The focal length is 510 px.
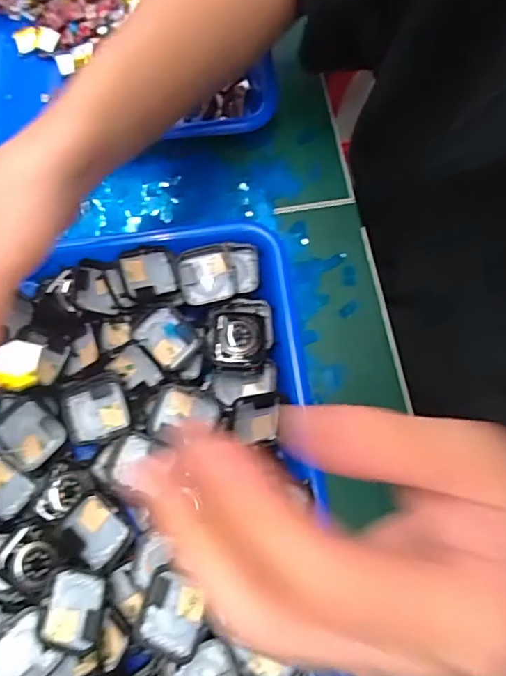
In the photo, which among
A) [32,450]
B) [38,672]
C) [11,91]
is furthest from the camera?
[11,91]

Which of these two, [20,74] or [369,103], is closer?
[369,103]

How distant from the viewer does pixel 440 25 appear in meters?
0.305

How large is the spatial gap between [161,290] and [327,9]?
0.661ft

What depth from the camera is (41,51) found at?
0.421 meters

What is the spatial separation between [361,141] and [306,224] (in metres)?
0.069

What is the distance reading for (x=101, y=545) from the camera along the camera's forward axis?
30.6cm

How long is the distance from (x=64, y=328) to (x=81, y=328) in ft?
0.041

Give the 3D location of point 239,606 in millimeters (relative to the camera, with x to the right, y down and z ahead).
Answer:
(-4, 64, 123)

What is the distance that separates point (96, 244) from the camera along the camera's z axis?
35.6cm

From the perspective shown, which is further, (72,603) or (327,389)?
(327,389)

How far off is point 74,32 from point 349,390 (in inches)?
14.35

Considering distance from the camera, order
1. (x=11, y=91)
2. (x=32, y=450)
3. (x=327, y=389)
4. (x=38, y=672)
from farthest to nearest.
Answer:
1. (x=11, y=91)
2. (x=327, y=389)
3. (x=32, y=450)
4. (x=38, y=672)

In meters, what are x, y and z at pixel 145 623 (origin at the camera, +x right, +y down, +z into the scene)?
(-0.060, 0.159, 0.279)

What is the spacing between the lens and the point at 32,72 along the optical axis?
0.420 meters

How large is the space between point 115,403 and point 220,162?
212 millimetres

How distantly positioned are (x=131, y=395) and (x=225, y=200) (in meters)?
0.172

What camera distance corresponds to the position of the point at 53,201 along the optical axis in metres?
0.244

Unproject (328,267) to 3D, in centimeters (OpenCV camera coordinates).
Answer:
(5.4, -5.2, 39.5)

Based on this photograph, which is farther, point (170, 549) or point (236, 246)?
point (236, 246)

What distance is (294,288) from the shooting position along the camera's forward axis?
38.9 centimetres

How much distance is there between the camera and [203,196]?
40.4 cm

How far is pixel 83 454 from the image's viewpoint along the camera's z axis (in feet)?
1.063
